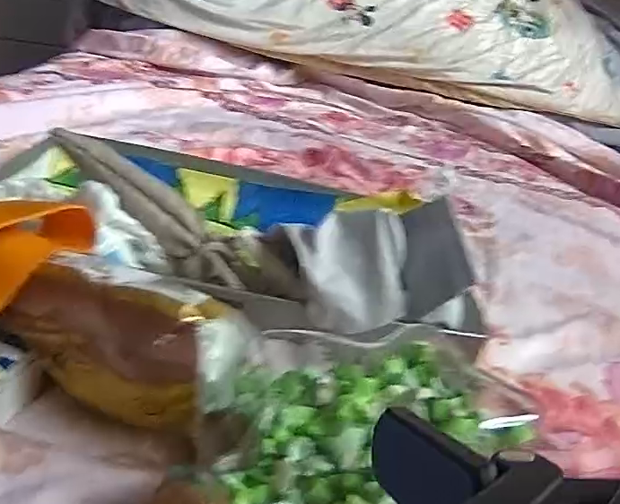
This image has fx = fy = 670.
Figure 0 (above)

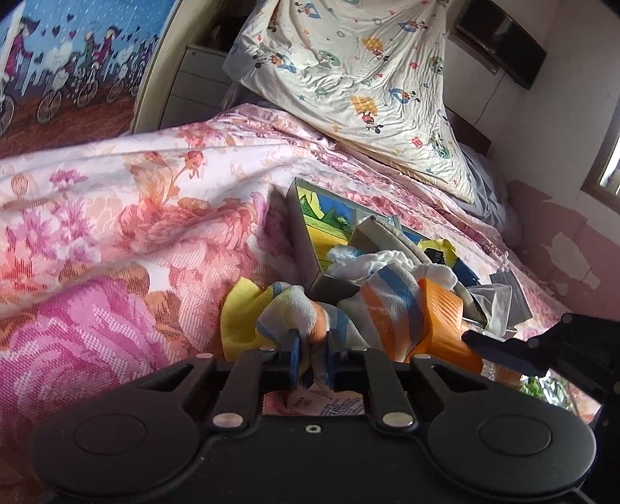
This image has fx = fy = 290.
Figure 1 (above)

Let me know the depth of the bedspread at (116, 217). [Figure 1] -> 196 millimeters.
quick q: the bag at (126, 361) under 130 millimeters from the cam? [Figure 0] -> No.
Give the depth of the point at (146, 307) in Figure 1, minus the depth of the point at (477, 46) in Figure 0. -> -1104 millimeters.
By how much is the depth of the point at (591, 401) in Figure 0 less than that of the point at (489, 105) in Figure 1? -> 1184 millimeters.
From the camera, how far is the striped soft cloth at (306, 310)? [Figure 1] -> 141 millimeters.
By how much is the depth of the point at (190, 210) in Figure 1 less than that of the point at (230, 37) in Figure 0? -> 947 millimeters.
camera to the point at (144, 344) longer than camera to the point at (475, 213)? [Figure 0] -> No.
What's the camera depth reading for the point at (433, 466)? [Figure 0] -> 111 millimeters.
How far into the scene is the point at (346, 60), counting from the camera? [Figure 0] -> 1230 millimeters.
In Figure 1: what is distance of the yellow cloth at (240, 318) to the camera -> 205 millimeters.
